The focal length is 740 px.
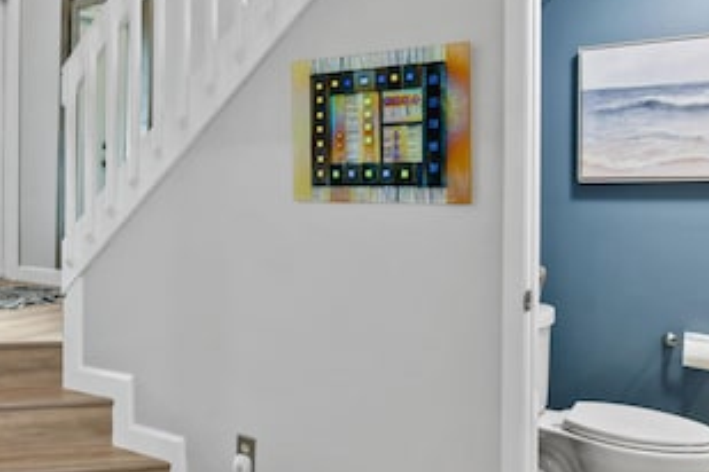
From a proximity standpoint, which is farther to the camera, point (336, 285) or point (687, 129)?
point (687, 129)

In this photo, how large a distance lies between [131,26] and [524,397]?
1.93m

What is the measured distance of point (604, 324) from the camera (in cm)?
304

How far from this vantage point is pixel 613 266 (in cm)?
301

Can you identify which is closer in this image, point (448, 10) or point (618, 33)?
point (448, 10)

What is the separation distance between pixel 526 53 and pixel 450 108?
0.24 metres

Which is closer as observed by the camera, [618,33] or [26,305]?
[618,33]

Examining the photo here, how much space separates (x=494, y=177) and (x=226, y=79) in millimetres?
990

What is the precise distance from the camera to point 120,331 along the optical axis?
2741mm

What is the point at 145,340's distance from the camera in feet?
8.80

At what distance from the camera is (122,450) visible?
2.71 meters

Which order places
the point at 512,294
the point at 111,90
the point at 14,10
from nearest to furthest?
the point at 512,294
the point at 111,90
the point at 14,10

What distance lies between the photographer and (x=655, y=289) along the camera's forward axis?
2.92 metres

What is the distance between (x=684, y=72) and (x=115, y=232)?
2198 mm

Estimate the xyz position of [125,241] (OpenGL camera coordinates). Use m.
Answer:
(-0.86, -0.02, -2.71)

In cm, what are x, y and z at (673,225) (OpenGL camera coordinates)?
(120, 4, -288)

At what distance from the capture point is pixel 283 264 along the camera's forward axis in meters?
2.36

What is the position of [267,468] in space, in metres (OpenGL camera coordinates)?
(-0.29, -0.75, -2.42)

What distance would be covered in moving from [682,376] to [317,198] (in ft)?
5.25

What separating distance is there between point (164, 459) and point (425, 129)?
5.00ft

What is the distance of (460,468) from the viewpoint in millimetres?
2059

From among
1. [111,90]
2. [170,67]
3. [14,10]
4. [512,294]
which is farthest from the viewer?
[14,10]

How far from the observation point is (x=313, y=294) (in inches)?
90.6
